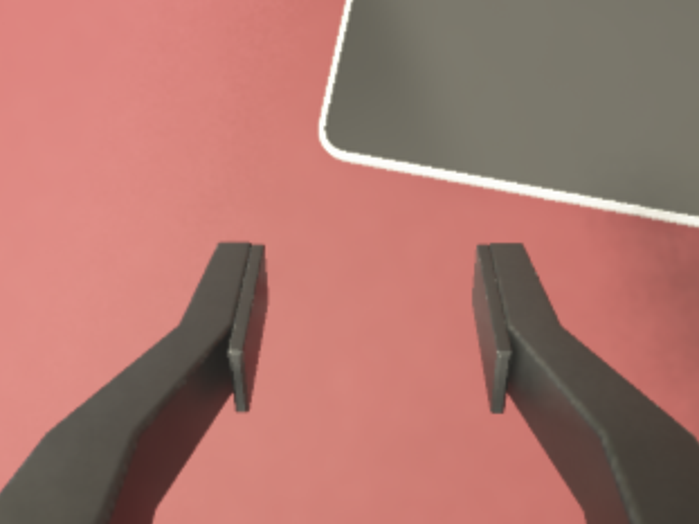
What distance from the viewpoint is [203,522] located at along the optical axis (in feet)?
0.838

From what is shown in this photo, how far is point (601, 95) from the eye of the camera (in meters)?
0.228

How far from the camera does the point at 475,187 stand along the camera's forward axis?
0.796 ft

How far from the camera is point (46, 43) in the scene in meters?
0.275

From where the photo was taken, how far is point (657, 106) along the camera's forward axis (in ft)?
0.737

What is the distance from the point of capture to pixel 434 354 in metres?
0.243

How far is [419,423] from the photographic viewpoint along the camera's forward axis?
0.797 feet

